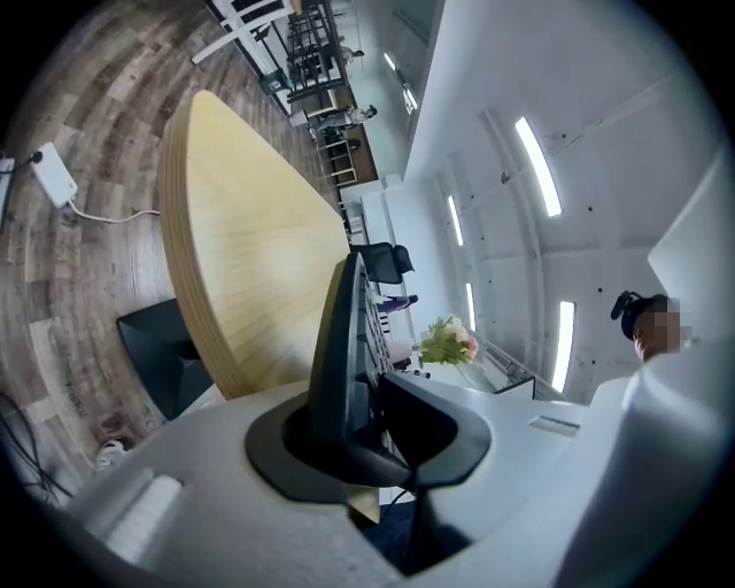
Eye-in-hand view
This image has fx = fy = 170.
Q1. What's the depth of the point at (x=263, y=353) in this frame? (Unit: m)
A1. 0.120 metres

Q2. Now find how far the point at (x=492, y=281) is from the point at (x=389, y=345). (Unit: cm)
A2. 456.5 centimetres

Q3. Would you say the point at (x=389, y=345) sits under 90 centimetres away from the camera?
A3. yes

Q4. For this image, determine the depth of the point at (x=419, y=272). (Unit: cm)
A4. 526.0 centimetres

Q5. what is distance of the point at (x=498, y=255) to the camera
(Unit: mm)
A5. 3388 millimetres

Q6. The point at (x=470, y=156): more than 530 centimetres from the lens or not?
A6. no

